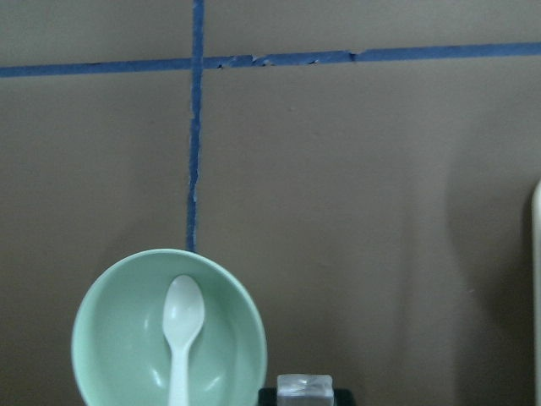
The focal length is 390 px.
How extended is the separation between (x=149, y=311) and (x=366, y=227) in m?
0.18

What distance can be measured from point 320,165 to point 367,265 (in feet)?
0.28

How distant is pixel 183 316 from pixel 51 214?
0.506 feet

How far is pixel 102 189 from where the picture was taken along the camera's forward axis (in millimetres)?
338

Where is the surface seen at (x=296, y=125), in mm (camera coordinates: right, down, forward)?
(20, -61, 315)

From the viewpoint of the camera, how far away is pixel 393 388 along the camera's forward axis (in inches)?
11.47

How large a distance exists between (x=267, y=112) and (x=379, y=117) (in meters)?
0.09

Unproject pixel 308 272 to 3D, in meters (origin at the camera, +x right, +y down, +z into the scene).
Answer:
(0.029, 0.056, 0.307)

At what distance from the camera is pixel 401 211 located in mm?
299

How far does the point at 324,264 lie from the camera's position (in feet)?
1.00

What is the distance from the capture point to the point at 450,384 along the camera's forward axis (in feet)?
0.94

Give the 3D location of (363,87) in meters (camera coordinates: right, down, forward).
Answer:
(0.072, -0.090, 0.308)

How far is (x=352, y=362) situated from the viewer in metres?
0.30

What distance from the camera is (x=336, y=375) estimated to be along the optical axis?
11.76 inches

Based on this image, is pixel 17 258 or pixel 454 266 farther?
pixel 17 258

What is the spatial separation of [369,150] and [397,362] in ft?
0.53

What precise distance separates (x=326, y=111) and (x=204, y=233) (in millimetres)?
140

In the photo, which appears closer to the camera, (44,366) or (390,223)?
(390,223)

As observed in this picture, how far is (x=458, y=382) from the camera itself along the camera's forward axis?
0.933ft

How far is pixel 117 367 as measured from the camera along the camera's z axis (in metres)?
0.29
